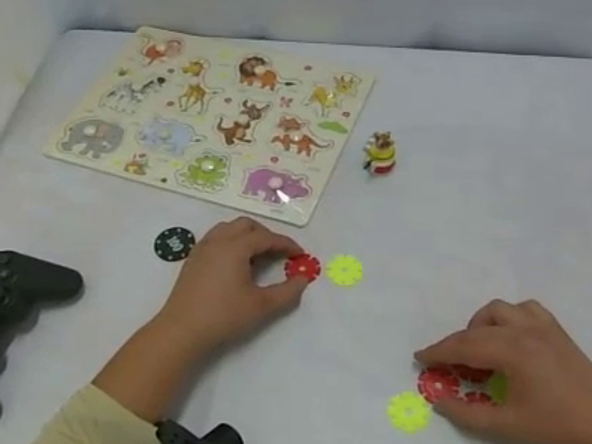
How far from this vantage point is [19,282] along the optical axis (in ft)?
1.912

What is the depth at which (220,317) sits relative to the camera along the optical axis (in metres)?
0.539

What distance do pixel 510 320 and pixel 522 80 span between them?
337 millimetres

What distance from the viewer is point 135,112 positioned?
0.730 m

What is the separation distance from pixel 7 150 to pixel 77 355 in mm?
271

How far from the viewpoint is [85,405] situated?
482 millimetres

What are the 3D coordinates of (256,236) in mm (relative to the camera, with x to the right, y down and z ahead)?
(-34, 13, 582)

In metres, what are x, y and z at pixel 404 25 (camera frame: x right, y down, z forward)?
(0.121, -0.244, 0.744)

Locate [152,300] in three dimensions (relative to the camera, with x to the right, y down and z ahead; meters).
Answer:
(-0.129, 0.077, 0.627)

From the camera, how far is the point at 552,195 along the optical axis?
2.094ft

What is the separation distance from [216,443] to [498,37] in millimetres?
539

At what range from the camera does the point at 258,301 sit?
0.567 meters

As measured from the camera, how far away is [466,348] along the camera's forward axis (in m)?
0.523

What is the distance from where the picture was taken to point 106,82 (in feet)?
2.483

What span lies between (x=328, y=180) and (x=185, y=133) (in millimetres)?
163

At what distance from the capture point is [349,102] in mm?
718
